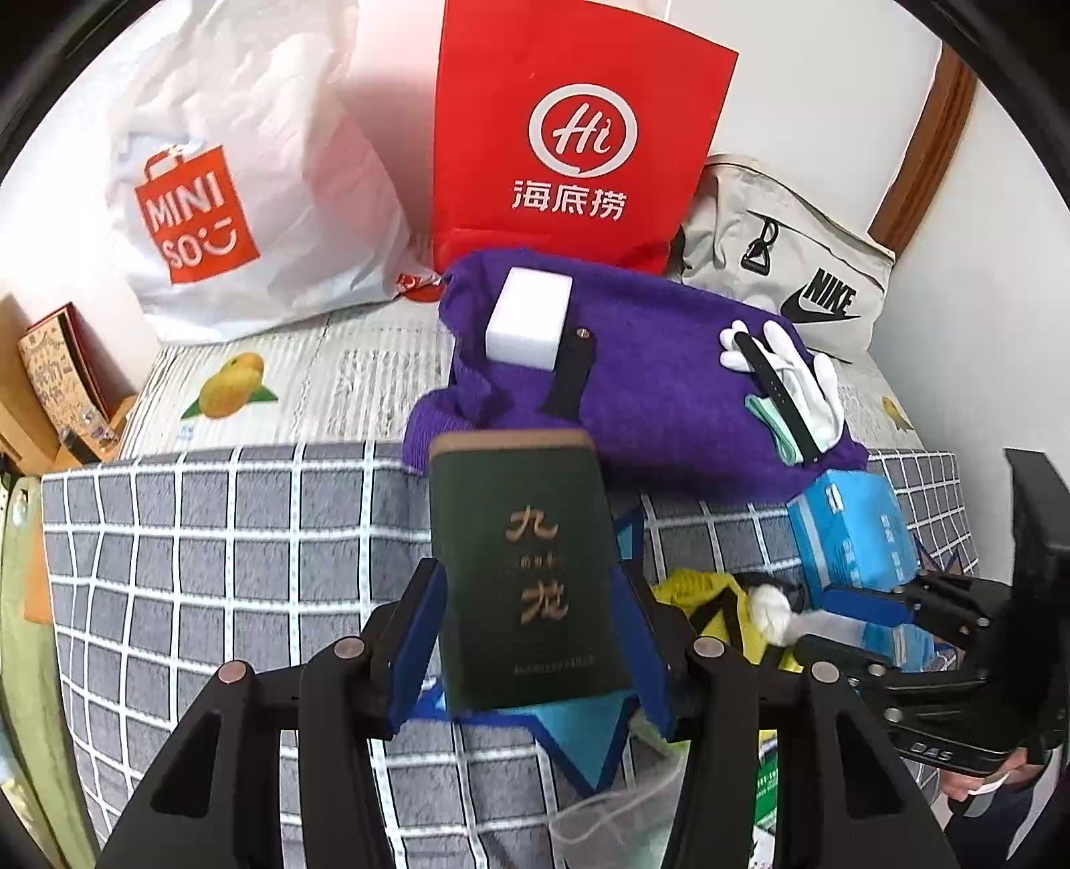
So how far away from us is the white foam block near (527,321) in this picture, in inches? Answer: Somewhere near 10.8 in.
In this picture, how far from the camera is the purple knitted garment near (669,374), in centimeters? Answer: 31.5 cm, roughly.
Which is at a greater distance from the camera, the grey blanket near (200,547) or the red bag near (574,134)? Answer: The red bag is more distant.
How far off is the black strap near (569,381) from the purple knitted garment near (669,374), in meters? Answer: Estimated: 0.091 m.
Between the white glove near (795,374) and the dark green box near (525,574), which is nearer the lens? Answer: Going with the dark green box.
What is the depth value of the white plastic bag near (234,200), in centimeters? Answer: Around 15.8 cm.
